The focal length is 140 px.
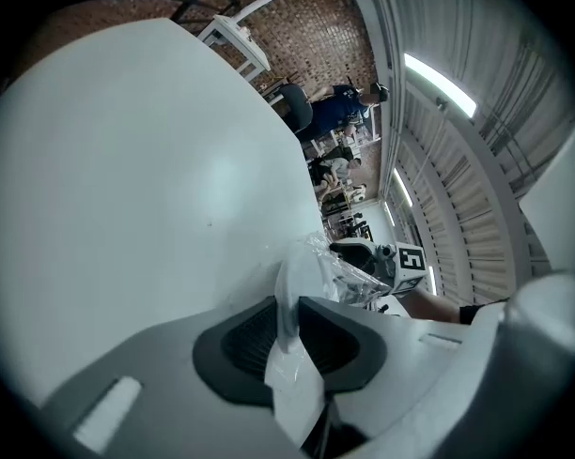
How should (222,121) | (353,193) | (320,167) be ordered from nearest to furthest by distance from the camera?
(222,121), (320,167), (353,193)

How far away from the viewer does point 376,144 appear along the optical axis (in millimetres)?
3459

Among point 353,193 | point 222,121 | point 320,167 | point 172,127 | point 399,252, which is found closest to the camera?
point 172,127

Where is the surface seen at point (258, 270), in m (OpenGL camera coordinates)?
(-0.034, -0.049, -0.163)

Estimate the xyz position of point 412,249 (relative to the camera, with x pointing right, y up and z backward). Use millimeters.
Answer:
(264, -42, -241)

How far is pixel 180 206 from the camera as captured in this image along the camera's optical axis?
0.103 m

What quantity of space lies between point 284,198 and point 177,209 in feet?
0.657

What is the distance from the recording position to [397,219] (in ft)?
14.707

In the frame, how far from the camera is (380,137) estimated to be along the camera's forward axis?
3192 mm

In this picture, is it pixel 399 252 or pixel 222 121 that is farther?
pixel 399 252

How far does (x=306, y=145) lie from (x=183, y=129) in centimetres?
366.8

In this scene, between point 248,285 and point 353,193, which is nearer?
point 248,285

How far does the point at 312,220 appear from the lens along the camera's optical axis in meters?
0.387

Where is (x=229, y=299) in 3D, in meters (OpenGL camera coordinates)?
(-0.053, -0.065, -0.119)

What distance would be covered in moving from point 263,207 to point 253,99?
0.327 metres

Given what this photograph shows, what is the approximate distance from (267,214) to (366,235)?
538.2 centimetres

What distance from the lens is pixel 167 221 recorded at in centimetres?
9.1

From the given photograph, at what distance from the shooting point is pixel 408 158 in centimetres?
318.9

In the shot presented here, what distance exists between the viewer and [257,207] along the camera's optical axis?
196 mm

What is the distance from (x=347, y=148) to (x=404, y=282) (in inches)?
119.77

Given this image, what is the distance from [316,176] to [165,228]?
279.5 cm

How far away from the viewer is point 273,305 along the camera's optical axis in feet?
0.328

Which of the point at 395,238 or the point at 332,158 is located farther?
the point at 395,238
